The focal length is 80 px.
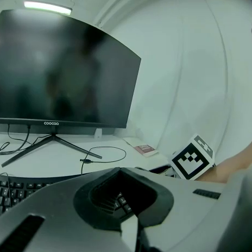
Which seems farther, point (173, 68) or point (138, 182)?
point (173, 68)

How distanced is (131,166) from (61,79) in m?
0.365

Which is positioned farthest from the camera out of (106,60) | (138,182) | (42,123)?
(106,60)

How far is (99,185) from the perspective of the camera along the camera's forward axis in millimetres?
61

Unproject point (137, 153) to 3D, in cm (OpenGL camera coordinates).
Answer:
(6.1, -13.9, -40.4)

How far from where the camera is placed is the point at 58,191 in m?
0.042

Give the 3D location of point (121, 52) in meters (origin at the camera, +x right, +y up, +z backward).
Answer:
(-0.010, 0.287, -0.258)

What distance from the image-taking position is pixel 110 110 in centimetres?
31.1

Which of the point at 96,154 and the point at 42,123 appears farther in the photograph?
the point at 96,154

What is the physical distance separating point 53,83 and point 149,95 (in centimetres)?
58.4

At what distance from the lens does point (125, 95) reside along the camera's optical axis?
1.118 ft

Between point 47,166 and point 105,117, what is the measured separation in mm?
255

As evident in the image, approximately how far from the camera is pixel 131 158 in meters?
0.346

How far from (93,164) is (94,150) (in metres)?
0.083

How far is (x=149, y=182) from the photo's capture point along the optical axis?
67mm

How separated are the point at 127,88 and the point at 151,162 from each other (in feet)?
1.150

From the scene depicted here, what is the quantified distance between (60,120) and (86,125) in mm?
88

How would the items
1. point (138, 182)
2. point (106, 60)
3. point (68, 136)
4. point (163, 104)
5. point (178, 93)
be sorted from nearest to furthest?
point (138, 182) < point (106, 60) < point (68, 136) < point (178, 93) < point (163, 104)

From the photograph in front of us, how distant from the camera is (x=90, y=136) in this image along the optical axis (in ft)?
1.367

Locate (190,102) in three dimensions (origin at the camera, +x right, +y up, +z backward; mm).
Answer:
(360, 130, -392)

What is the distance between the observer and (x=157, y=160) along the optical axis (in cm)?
39.9

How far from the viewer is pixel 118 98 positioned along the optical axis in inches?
12.57

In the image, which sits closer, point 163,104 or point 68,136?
point 68,136
